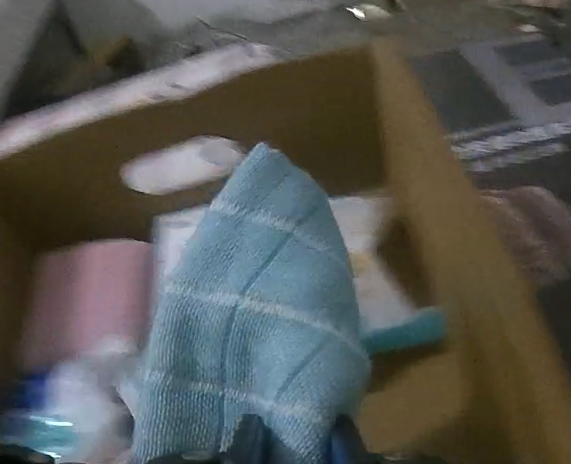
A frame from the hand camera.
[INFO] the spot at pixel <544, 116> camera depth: 19.9 inches
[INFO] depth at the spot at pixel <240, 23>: 72.3 inches
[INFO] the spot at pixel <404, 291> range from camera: 12.3 inches
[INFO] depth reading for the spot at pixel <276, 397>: 4.7 inches
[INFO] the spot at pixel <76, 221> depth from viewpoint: 15.6 inches
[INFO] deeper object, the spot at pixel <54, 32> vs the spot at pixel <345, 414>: the spot at pixel <54, 32>
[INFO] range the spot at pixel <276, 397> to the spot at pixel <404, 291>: 8.0 inches
